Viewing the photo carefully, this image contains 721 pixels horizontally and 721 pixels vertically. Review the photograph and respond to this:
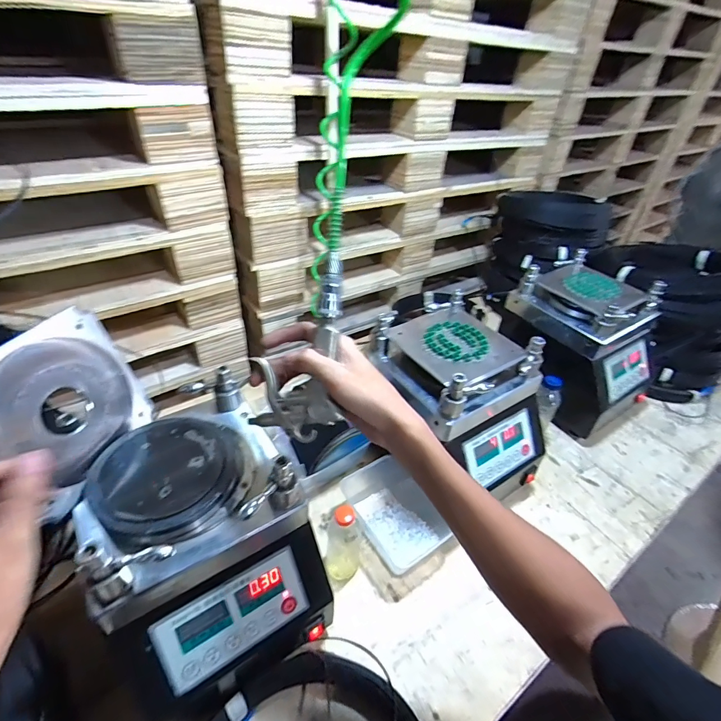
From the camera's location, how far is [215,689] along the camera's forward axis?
1.539 feet

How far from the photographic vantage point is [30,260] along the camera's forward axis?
66.8 centimetres

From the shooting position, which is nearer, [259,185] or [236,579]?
[236,579]

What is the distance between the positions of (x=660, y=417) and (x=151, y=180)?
1.214 metres

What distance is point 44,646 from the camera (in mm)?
456

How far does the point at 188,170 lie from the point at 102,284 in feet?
1.026

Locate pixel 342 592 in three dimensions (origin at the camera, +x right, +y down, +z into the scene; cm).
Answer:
(-2.7, 34.9, 60.1)

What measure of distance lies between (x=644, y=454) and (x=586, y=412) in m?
0.175

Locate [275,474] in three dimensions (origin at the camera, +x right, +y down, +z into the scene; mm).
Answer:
(-90, 120, 421)

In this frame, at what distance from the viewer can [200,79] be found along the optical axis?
68.2cm

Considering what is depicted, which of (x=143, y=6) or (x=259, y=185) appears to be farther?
(x=259, y=185)

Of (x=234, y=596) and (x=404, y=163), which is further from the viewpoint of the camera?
(x=404, y=163)

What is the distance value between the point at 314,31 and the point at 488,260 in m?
0.863

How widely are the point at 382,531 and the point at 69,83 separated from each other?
87.0cm

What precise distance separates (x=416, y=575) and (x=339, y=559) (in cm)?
12.5

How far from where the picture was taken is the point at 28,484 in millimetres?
312

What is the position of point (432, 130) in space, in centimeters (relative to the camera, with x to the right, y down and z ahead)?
(18.1, -57.7, 100.0)

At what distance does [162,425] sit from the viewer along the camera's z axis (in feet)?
1.611

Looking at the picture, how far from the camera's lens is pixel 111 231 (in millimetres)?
783

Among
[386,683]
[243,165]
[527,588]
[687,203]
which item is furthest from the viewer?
[687,203]

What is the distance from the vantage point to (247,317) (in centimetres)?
106.3

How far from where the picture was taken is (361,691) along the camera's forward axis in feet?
1.614

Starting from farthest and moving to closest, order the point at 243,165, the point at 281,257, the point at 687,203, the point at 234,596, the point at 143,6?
the point at 687,203
the point at 281,257
the point at 243,165
the point at 143,6
the point at 234,596
